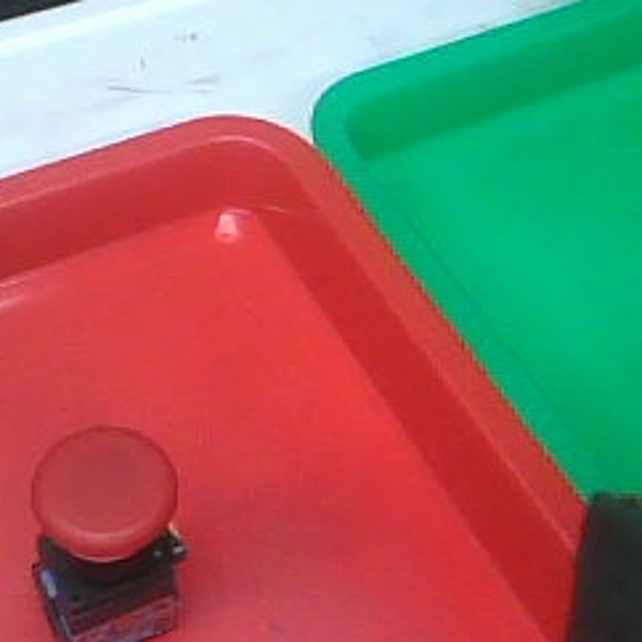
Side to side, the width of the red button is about 0.037 meters.
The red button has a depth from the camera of 0.338 meters.
